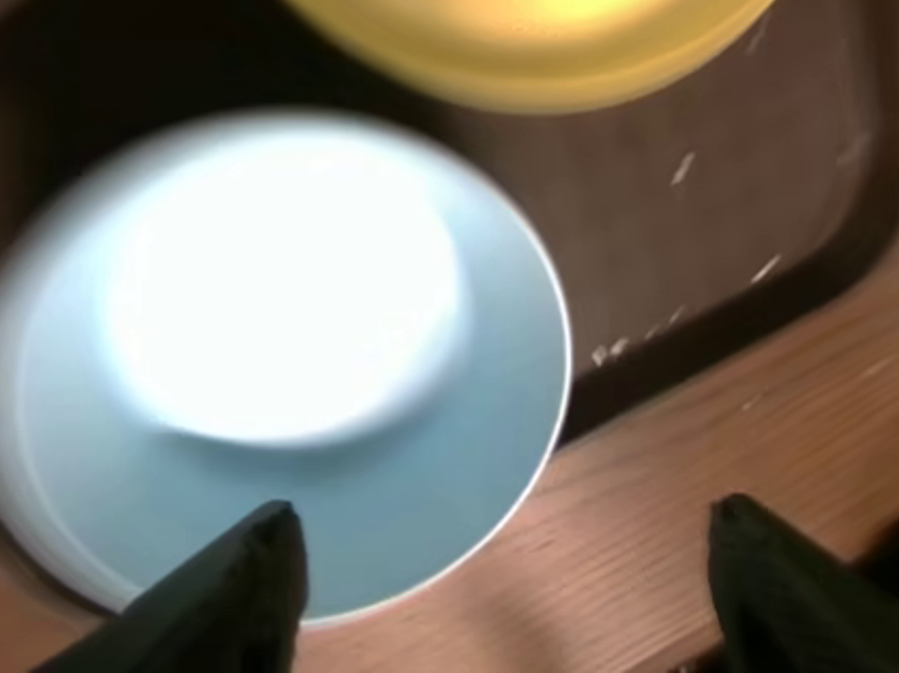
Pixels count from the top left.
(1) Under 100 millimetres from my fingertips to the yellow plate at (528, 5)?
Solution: no
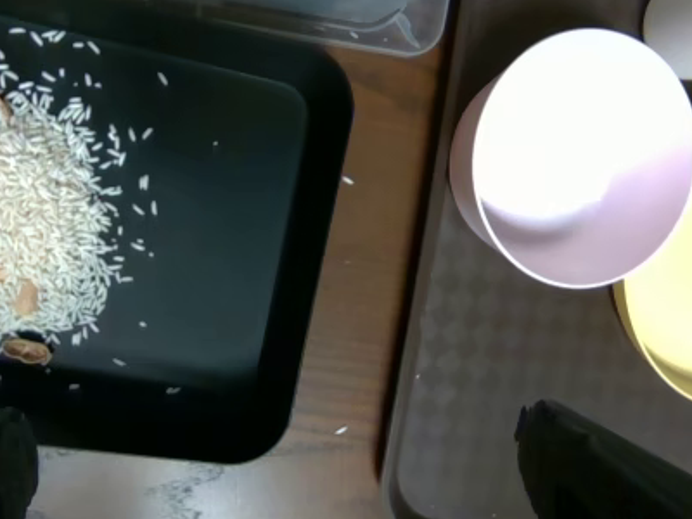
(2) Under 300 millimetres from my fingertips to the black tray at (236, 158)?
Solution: yes
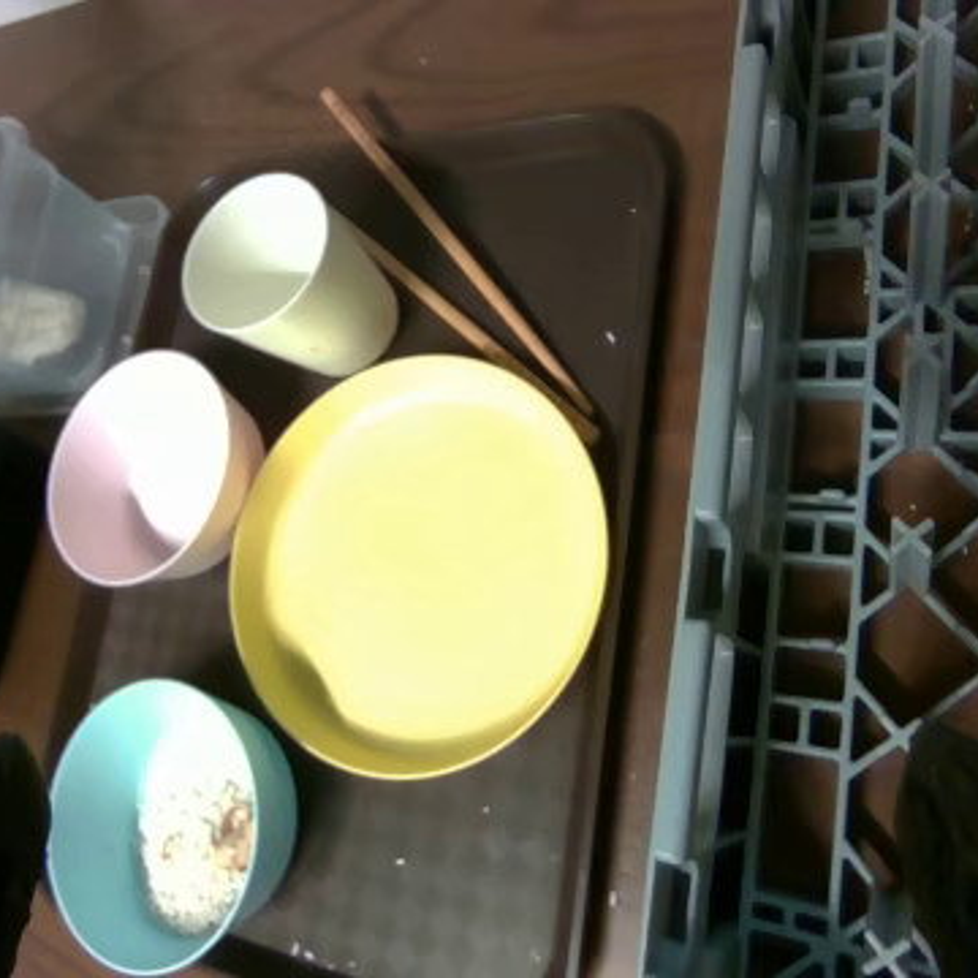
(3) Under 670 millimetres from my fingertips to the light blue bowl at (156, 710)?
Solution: yes
